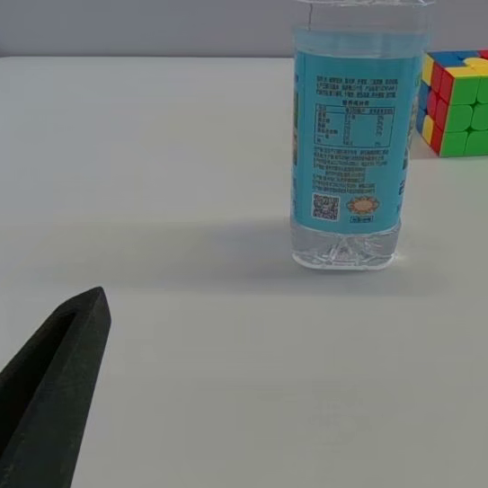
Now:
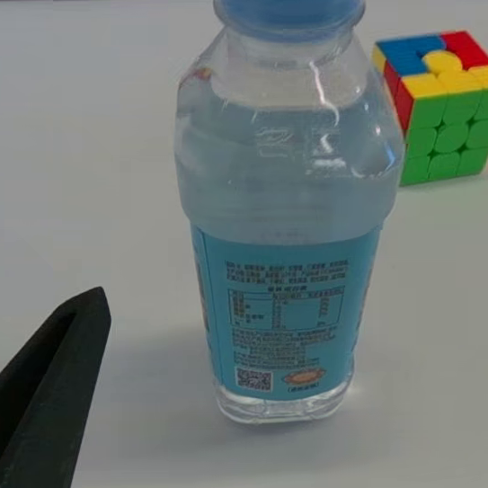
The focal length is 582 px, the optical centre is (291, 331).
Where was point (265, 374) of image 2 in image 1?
[334, 199]
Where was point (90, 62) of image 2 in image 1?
[207, 87]
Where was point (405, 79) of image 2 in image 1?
[447, 68]
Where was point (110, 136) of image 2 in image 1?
[221, 123]
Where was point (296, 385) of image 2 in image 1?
[356, 215]
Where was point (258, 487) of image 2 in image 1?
[321, 302]
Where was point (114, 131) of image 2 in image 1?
[223, 121]
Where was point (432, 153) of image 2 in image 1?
[469, 129]
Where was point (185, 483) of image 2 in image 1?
[265, 297]
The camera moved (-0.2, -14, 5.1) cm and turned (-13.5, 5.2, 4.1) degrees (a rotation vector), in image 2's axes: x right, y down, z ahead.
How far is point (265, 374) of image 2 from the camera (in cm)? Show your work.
In image 1: (334, 199)
Lens distortion: small
Without the rotation = (334, 199) rotated by (13.5, -5.2, -4.1) degrees = (267, 43)
Disparity in y = 43 - 374 = -331 px
Pixels from centre = 43 - 331 = -288 px
Depth = (focal length * move down - pixels from centre * move ahead) / disparity = (582 * (-14) - (-288) * 5.1) / (-331) = (-8148 - (-1468.8)) / (-331) = -6679.2 / (-331) = 20.2 cm
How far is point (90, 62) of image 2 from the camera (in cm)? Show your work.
In image 1: (207, 87)
Lens distortion: small
Without the rotation = (207, 87) rotated by (13.5, -5.2, -4.1) degrees = (110, -93)
Disparity in y = -93 - 62 = -155 px
Pixels from centre = -93 - 331 = -424 px
Depth = (focal length * move down - pixels from centre * move ahead) / disparity = (582 * (-14) - (-424) * 5.1) / (-155) = (-8148 - (-2162.4)) / (-155) = -5985.6 / (-155) = 38.6 cm
